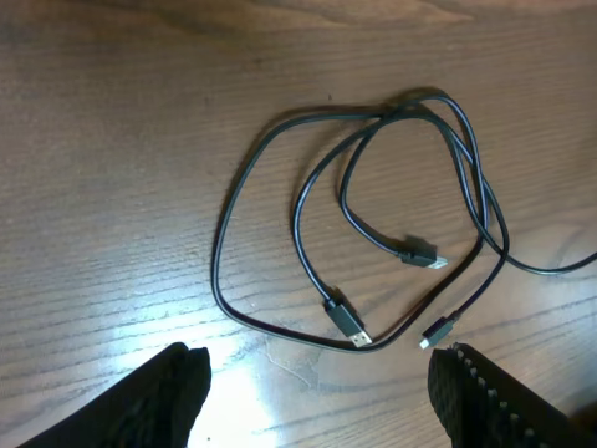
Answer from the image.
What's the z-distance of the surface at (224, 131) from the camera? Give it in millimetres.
237
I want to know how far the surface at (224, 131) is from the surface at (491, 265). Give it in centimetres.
23.1
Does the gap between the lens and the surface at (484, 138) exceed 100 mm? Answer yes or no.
yes
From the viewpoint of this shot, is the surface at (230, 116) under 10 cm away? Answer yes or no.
no
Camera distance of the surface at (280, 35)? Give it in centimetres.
23.9
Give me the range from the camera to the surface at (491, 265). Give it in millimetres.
316
